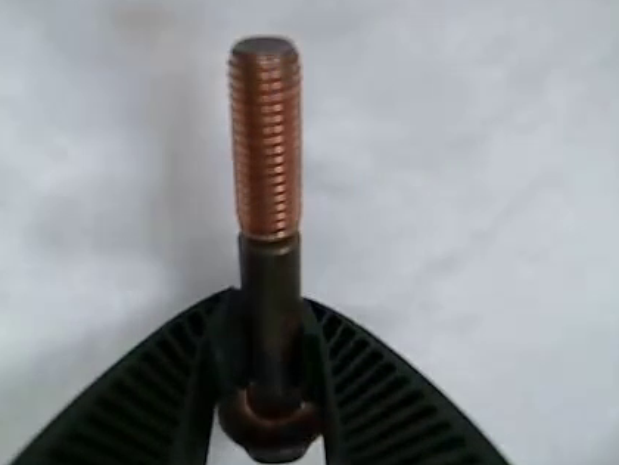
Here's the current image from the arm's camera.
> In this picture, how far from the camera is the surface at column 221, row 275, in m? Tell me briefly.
The camera sees the surface at column 221, row 275 at a depth of 0.128 m.
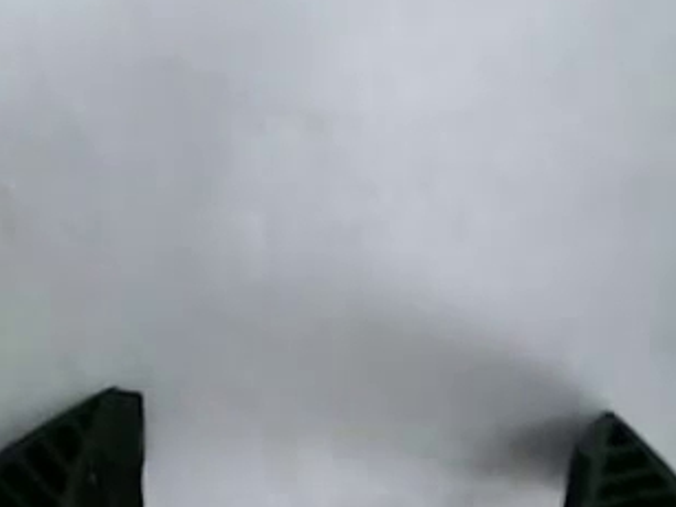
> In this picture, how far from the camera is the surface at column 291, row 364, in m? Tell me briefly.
The camera sees the surface at column 291, row 364 at a depth of 0.135 m.
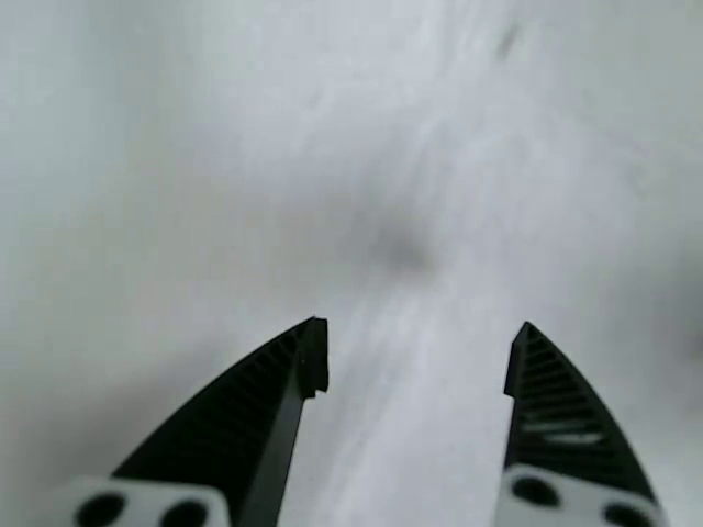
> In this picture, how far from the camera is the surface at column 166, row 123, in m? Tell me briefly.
The camera sees the surface at column 166, row 123 at a depth of 0.174 m.
